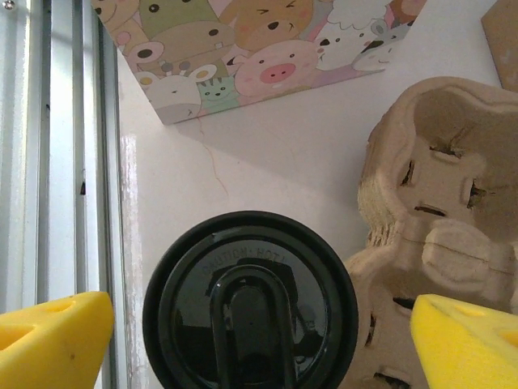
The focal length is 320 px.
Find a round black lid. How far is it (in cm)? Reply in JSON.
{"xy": [251, 307], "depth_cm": 12.0}
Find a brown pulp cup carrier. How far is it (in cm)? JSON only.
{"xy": [438, 196], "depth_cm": 21.6}
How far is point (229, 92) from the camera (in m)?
0.256
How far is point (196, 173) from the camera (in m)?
0.263
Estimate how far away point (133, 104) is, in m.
0.279
